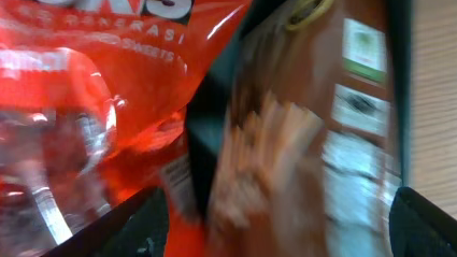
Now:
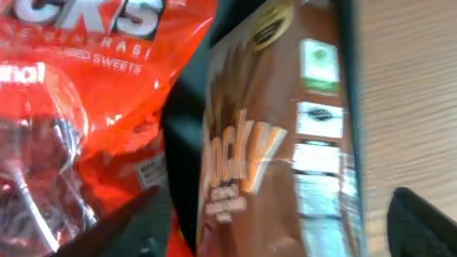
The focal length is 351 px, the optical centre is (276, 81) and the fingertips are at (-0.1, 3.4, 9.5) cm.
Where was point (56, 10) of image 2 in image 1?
out of view
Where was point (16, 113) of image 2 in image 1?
[35, 106]
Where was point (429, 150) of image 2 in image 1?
[455, 173]
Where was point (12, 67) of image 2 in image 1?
[29, 53]
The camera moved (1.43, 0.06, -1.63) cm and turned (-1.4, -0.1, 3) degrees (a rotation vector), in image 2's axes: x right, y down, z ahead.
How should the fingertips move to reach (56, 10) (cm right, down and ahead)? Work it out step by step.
In image 1: out of view, so can't triangulate
Depth by eye: about 12.4 cm
Right of the camera = (x - centre x) * depth / focal length = (56 - 276) * 12.4 / 351 = -7.8 cm
Down from the camera = (y - centre y) * depth / focal length = (10 - 81) * 12.4 / 351 = -2.5 cm
From the fingertips = (right, down, depth) - fingertips = (-7.8, -2.5, 12.4) - (-0.1, 3.4, 9.5) = (-7.7, -5.9, 2.9) cm
Is that point where the fingertips would close? no
